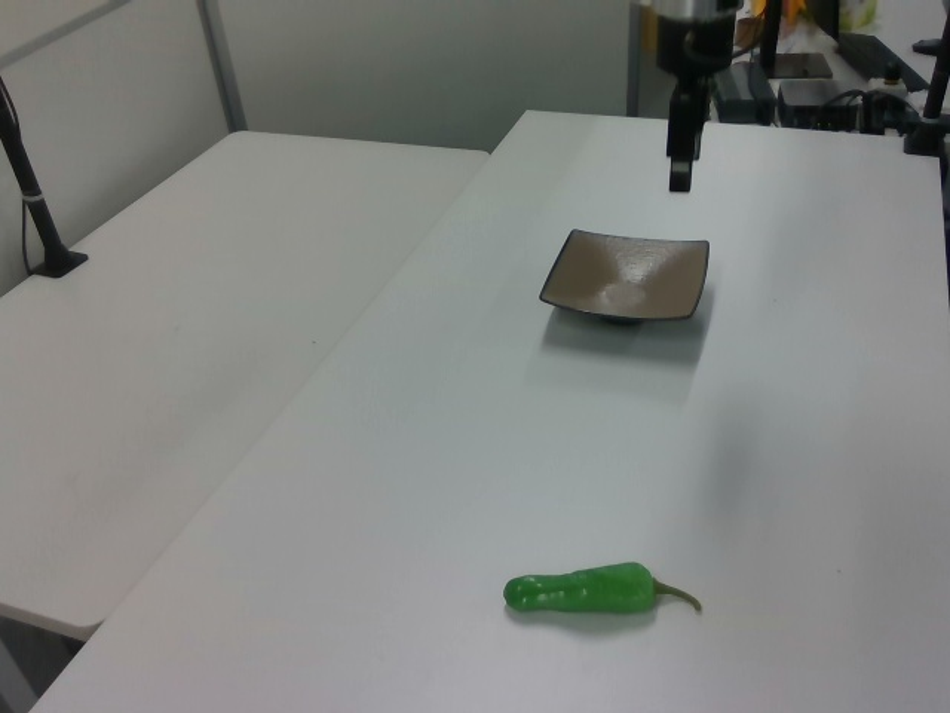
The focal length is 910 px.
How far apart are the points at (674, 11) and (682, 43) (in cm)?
3.2
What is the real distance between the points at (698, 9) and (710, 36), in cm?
3.1
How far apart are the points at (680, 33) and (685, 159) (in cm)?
12.1
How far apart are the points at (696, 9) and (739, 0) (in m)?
0.05
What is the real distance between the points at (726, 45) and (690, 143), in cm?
9.9
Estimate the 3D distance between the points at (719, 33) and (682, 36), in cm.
3.5
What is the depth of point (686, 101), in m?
0.87
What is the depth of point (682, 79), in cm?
89.1
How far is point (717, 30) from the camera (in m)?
0.86
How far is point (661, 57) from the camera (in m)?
0.90
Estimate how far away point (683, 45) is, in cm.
87.4
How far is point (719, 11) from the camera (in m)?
0.85
